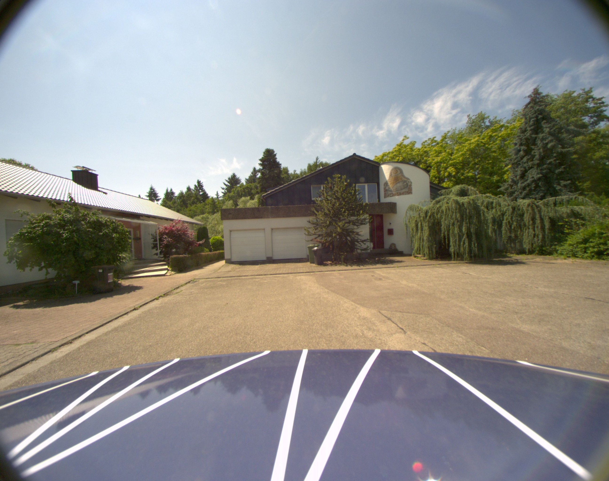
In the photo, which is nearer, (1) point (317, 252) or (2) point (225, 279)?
(2) point (225, 279)

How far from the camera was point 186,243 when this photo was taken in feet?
45.1

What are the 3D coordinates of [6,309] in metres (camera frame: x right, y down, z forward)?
(-8.56, 1.91, 6.13)

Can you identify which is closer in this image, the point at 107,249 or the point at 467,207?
the point at 107,249

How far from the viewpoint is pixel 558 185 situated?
21483mm

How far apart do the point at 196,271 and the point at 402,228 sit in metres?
13.8

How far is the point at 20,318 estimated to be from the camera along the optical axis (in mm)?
5337

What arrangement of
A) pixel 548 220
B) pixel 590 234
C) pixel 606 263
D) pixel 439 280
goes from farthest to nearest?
pixel 548 220 → pixel 590 234 → pixel 606 263 → pixel 439 280

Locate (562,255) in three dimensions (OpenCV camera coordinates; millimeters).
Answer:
(11934, 569, 9939)

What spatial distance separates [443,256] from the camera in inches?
494

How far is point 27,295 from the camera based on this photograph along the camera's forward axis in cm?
767

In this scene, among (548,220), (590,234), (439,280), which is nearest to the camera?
(439,280)

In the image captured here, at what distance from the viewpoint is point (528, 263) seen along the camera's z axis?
9.72m

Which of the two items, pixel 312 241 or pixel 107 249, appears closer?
pixel 107 249

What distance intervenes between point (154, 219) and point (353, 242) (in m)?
14.7

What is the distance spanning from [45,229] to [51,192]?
6.01 meters

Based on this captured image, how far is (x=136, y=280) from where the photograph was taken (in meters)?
10.1

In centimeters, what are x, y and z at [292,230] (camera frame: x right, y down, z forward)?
(-89, -85, 1424)

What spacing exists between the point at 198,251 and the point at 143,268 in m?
7.93

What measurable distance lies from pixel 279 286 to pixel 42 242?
7.23 metres

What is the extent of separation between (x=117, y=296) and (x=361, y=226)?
1077 cm

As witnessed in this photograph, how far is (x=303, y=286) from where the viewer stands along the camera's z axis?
24.8ft

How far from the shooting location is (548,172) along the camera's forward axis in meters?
22.0
